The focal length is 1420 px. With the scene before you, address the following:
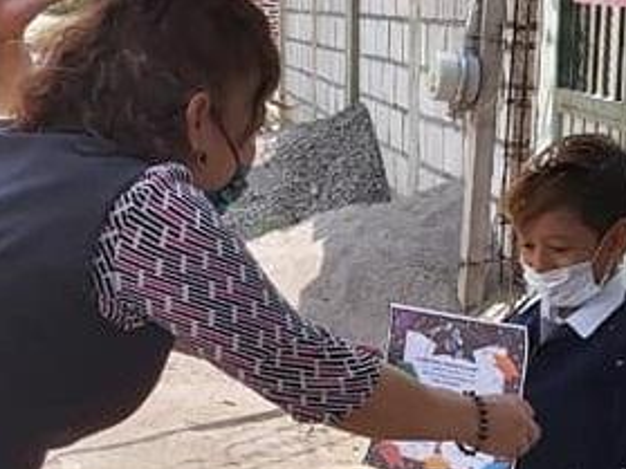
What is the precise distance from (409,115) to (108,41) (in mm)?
6730

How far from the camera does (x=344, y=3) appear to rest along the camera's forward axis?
10.6 metres

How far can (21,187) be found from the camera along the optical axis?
165cm

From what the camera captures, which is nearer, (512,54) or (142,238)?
(142,238)

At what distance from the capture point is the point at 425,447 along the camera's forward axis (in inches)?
85.2

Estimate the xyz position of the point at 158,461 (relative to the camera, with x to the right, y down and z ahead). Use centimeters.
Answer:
(-57, 83, 522)

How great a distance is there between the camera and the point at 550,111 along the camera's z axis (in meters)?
4.29

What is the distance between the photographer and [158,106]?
170 centimetres

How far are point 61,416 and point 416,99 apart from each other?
664cm

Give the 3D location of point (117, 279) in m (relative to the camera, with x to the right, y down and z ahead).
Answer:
(-0.21, 0.05, 1.58)

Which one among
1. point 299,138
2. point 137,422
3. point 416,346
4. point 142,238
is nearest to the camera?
point 142,238

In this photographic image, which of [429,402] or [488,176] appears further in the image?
[488,176]

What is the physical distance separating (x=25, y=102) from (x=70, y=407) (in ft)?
1.25

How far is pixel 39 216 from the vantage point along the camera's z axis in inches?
63.7

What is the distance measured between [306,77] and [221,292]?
1176 cm

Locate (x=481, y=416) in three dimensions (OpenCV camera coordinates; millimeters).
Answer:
(219, 236, 1826)

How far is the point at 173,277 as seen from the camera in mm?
1565

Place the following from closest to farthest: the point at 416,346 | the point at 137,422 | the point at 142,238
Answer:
the point at 142,238 < the point at 416,346 < the point at 137,422

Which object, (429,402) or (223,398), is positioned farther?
(223,398)

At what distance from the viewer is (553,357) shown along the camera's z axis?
2.18 meters

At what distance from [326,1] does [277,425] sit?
6.59 metres

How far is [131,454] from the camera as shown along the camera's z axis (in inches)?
209

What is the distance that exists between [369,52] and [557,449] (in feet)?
26.3
